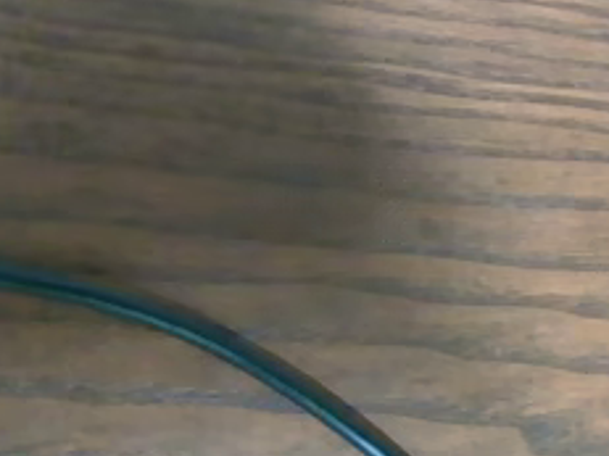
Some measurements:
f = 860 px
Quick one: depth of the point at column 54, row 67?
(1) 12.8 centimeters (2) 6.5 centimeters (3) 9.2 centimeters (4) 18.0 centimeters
4
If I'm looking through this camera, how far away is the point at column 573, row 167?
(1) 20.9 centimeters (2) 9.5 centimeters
1
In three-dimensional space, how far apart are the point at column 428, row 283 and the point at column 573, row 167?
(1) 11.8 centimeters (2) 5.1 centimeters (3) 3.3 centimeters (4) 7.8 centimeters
2
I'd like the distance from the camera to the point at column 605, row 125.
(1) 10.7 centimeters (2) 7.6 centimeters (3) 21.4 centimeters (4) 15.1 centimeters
3
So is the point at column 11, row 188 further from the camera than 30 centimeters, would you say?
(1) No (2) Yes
1
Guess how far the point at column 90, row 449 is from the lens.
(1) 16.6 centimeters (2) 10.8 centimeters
1
